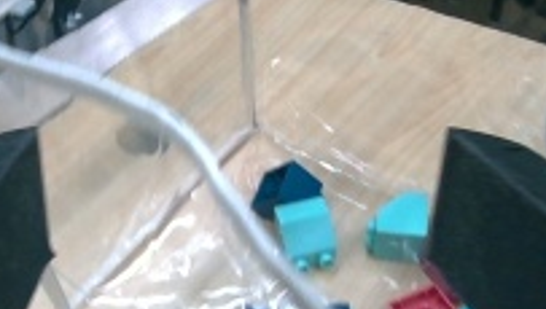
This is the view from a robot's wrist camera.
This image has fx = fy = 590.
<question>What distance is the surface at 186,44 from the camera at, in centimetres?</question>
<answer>35.4 cm</answer>
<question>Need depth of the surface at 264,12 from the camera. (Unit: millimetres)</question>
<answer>567 mm</answer>
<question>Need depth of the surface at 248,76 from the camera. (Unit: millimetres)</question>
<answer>425 mm</answer>
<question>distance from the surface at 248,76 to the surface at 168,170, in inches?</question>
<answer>3.5 in</answer>
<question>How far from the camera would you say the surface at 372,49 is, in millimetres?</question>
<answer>519 mm</answer>
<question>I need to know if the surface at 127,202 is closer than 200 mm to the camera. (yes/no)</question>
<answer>No</answer>
